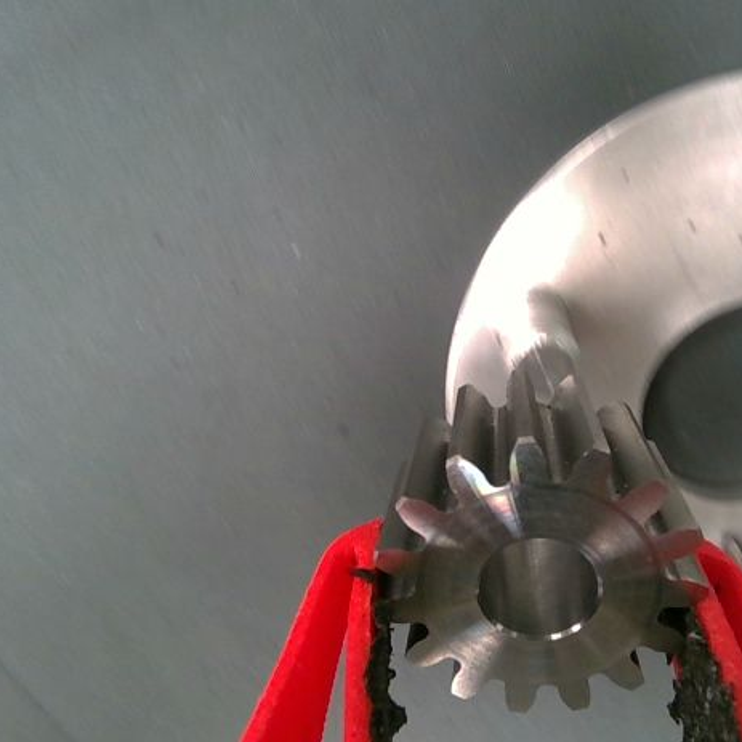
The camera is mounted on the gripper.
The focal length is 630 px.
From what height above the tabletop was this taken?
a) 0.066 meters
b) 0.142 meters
b) 0.142 meters
